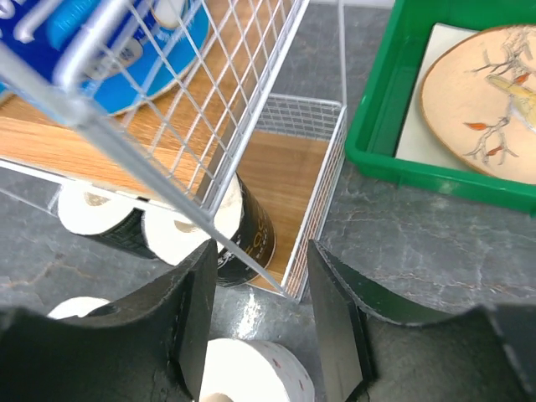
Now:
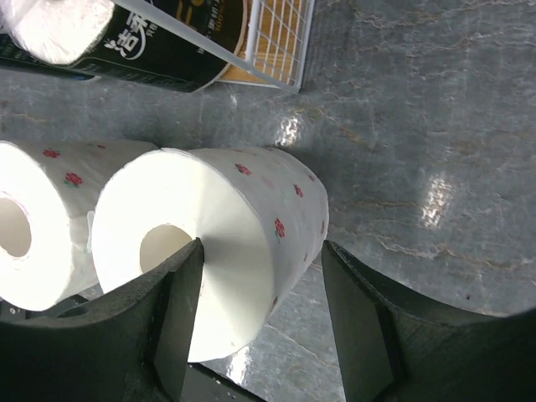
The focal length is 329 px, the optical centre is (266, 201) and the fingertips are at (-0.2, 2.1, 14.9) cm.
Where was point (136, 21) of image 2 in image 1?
[228, 254]
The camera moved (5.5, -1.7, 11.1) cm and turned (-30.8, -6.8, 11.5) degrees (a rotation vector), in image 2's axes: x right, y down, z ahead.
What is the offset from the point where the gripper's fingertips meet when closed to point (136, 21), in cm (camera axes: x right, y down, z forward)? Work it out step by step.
Same point in image 1: (228, 254)
Lens distortion: small
With the camera's turn undone = (228, 254) rotated by (30.8, 6.8, -11.5) degrees = (260, 75)
Parallax in x = 260 − 136 = 124 px
Pixels from centre = 260 − 266 = -6 px
Depth = (focal length × move right − pixels from centre × move ahead) ÷ parallax = (329 × 5.5 − (-6) × 11.1) ÷ 124 = (1809.5 − (-66.6)) ÷ 124 = 1876.1 ÷ 124 = 15.1 cm
Right of the camera ≈ -6.1 cm
Down from the camera ≈ -8.4 cm
Offset = (right, down, depth) − fingertips = (-6.1, -8.4, 15.1) − (-0.2, 2.1, 14.9) = (-5.9, -10.5, 0.2) cm
Between the fingers? no
